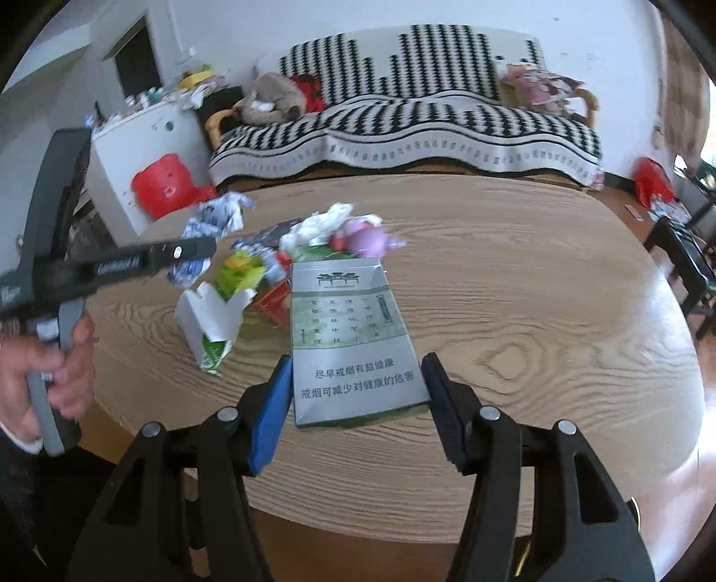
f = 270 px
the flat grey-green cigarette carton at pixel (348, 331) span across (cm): 5.2
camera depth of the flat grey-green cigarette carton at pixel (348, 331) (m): 0.122
